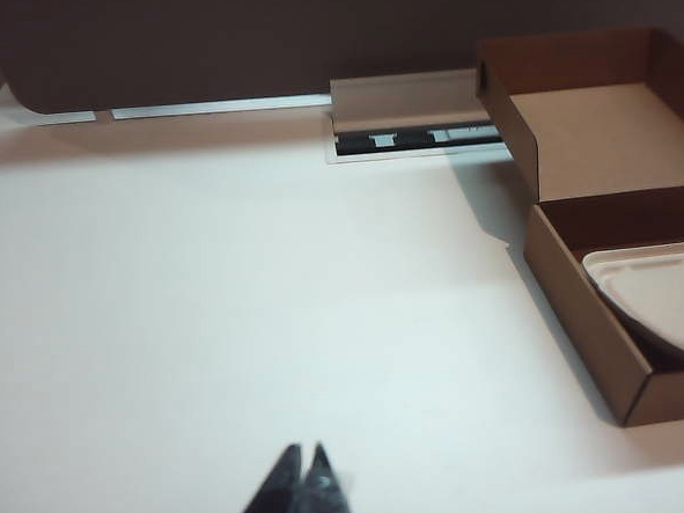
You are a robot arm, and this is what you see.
**Work out how far the point at (504, 268) is from the brown cardboard paper box near (579, 323). I need it in cm. Roughly is fine. Reply in plain English.**
About 10 centimeters.

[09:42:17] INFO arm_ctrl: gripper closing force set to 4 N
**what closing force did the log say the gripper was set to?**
4 newtons

**If I drew a straight line from the point at (233, 187) to the point at (14, 153), how long would it be (cm)? Roughly is fine. Reply in plain English.**
~31 centimeters

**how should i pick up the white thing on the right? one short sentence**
grip it gently by its rim and lift it straight up so it doesn't bend.

**Which is at a greater distance from the camera, the brown cardboard paper box near (579, 323) or the point at (376, 141)? Reply in plain English.**
The farther one is the point at (376, 141).

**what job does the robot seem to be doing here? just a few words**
packing or unpacking a box

**If you stretched a string from the point at (361, 488) straight to the point at (234, 449), how long would it be (cm)? Roughly is fine. Reply in plain English.**
About 9 centimeters, straight-line.

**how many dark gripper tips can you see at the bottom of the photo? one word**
two

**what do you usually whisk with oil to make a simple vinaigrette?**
vinegar

